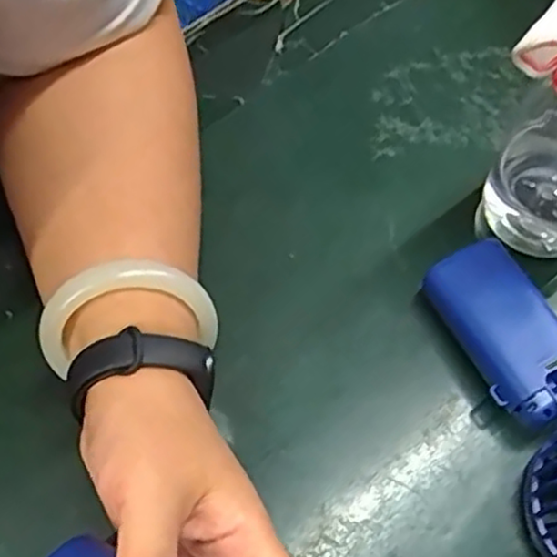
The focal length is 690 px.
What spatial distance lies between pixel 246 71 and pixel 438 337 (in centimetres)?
19.4

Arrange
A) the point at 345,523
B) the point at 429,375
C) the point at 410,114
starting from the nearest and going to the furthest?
the point at 345,523, the point at 429,375, the point at 410,114

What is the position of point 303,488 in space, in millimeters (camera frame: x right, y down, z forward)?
(12, 99, 312)

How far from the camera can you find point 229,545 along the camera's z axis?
241 mm

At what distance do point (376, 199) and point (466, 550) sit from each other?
0.189 m

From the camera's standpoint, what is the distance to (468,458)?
0.319 metres

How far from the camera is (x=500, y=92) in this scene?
419mm

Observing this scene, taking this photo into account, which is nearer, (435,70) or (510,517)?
(510,517)

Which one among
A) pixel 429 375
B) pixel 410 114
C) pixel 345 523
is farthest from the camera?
pixel 410 114

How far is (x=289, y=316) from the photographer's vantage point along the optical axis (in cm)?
35.9

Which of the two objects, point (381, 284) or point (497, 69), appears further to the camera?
point (497, 69)

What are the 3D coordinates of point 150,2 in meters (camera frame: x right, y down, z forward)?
(-0.057, -0.121, 0.341)

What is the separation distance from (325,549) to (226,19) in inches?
12.45

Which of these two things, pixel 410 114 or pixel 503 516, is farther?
pixel 410 114

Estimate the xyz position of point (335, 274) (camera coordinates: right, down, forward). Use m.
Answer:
(0.031, -0.001, 0.369)

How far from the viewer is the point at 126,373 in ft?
0.881

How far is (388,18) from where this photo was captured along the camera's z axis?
1.447 ft

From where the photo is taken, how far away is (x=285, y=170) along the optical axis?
15.53 inches

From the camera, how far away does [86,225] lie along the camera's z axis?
0.307 m

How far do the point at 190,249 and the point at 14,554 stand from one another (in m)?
0.161

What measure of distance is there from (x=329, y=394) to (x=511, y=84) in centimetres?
21.8

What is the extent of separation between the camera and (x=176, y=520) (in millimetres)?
231

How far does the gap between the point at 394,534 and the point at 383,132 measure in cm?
22.4
